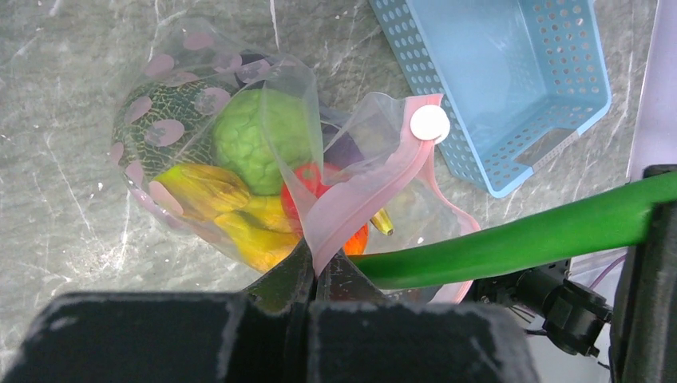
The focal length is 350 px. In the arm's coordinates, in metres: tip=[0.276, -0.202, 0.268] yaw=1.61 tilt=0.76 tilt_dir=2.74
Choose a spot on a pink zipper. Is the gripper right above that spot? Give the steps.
Pink zipper: at (362, 200)
Going straight down, the gripper lands at: (290, 202)
Error right in the image ~ 0.006 m
Error up in the image ~ 0.020 m
Image right, in the arm's axes = (cos(yaw), sin(yaw)) = (cos(1.61), sin(1.61)) = (-0.039, 0.999)
Image up, in the arm's axes = (-sin(yaw), cos(yaw)) = (-0.999, -0.039)
Move = error right * image right + error up * image up = 0.006 * (-0.039, 0.999) + 0.020 * (-0.999, -0.039) = (-0.020, 0.005) m
Target = tip + move = (0.276, -0.202) + (-0.020, 0.005) = (0.256, -0.197) m
Distance to move = sqrt((-0.020)**2 + 0.005**2) = 0.021 m
Lined up (within 0.02 m)? 0.021 >= 0.02, so no
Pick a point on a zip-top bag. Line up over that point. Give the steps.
Zip-top bag: at (199, 48)
Going straight down, the gripper lands at: (290, 202)
Error right in the image ~ -0.042 m
Error up in the image ~ 0.115 m
Image right, in the arm's axes = (cos(yaw), sin(yaw)) = (cos(1.61), sin(1.61)) = (-0.039, 0.999)
Image up, in the arm's axes = (-sin(yaw), cos(yaw)) = (-0.999, -0.039)
Move = error right * image right + error up * image up = -0.042 * (-0.039, 0.999) + 0.115 * (-0.999, -0.039) = (-0.113, -0.046) m
Target = tip + move = (0.276, -0.202) + (-0.113, -0.046) = (0.163, -0.248) m
Distance to move = sqrt((-0.113)**2 + (-0.046)**2) = 0.122 m
Lined up before moving (within 0.02 m)? 0.122 >= 0.02, so no
